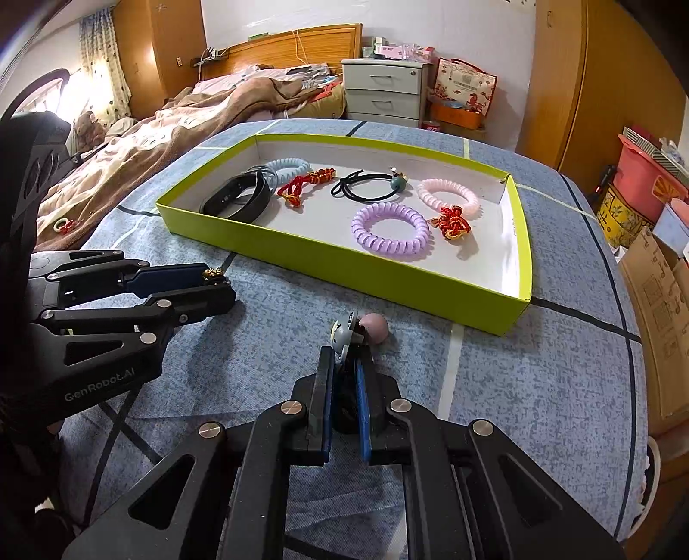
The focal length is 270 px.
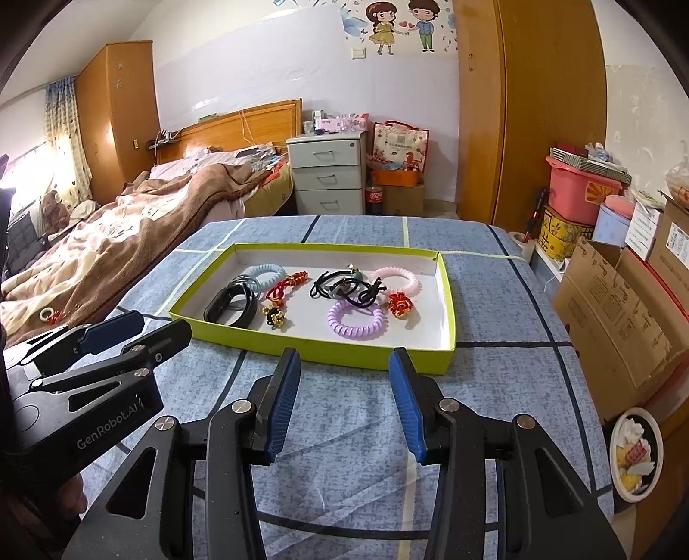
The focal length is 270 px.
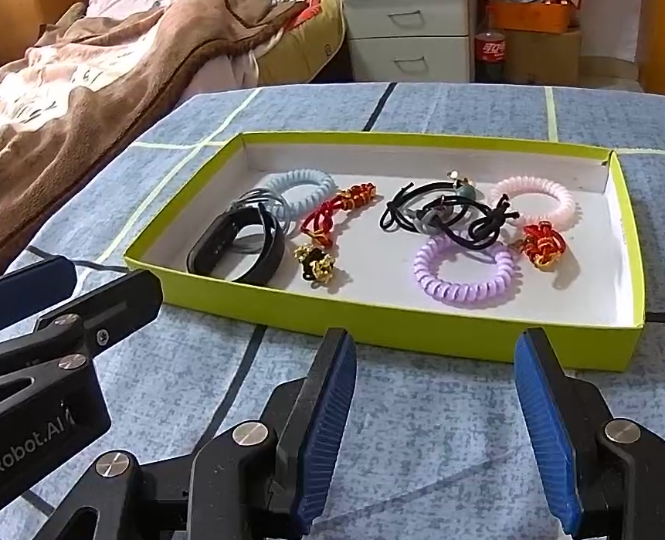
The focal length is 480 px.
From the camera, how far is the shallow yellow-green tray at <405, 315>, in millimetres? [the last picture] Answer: 203 mm
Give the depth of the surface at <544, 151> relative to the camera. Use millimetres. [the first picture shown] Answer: 764 mm
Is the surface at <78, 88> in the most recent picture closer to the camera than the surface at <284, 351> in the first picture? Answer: no
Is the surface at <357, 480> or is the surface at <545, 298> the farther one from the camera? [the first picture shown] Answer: the surface at <545, 298>
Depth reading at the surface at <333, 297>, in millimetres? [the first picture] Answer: 151 mm
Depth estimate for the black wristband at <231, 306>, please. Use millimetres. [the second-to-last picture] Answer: 285 mm
